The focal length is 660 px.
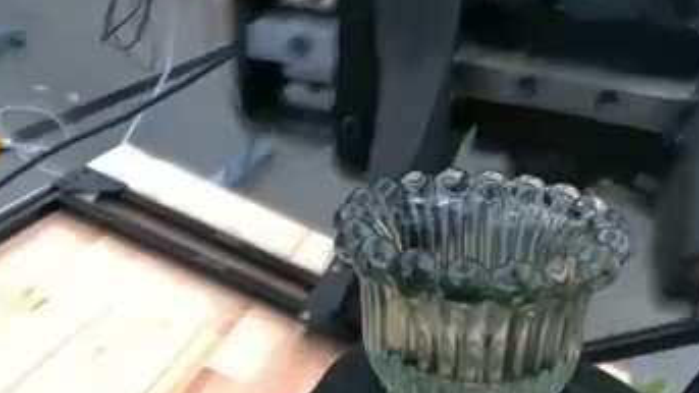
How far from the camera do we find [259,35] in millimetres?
183

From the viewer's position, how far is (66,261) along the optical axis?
70.8 centimetres

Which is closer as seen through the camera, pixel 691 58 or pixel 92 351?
pixel 691 58

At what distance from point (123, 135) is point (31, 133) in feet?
1.106

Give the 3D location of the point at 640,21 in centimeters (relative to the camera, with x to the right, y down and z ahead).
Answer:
(7.0, -4.2, 15.7)

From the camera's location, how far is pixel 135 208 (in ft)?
2.644

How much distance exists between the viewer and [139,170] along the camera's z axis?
0.883 meters

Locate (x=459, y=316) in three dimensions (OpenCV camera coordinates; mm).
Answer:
(13, 14, 77)

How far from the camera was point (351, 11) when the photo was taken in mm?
157

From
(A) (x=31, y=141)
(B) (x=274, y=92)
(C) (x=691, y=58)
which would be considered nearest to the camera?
(C) (x=691, y=58)

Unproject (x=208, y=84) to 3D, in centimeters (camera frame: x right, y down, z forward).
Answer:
(-69.7, -55.4, 348.3)

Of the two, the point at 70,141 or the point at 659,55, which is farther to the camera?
the point at 70,141

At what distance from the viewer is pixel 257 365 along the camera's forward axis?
659 millimetres

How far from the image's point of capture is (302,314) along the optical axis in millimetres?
730

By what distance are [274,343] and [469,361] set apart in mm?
637

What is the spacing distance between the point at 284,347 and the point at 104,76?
278.1 centimetres

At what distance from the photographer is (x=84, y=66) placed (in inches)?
125.86

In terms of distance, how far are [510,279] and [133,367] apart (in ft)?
1.956

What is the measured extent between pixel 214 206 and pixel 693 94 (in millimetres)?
762

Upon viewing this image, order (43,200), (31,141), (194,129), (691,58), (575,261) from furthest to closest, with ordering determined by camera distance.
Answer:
(194,129)
(31,141)
(43,200)
(691,58)
(575,261)

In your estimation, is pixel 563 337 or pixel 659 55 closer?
pixel 563 337

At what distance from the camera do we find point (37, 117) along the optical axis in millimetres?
2694

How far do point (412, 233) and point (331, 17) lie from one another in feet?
0.322
